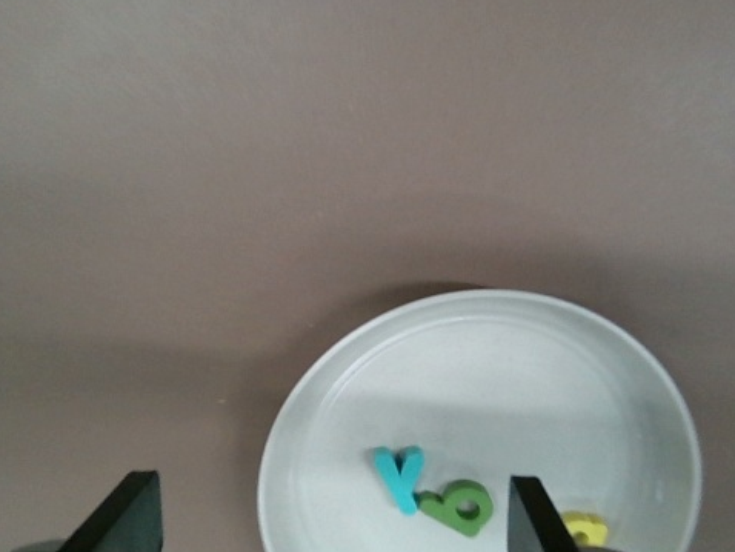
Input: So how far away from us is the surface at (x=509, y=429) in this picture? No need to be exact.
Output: 28 centimetres.
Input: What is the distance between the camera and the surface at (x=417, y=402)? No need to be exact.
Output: 27 centimetres.
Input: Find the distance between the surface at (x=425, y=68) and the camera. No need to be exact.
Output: 25 centimetres.
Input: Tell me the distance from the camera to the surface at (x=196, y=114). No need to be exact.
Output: 25 centimetres.
